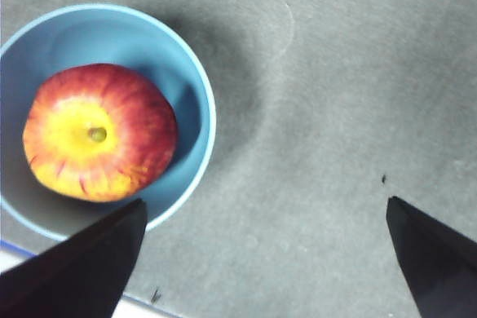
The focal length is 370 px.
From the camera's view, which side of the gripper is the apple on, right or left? left
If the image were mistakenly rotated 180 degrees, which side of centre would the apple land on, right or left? right
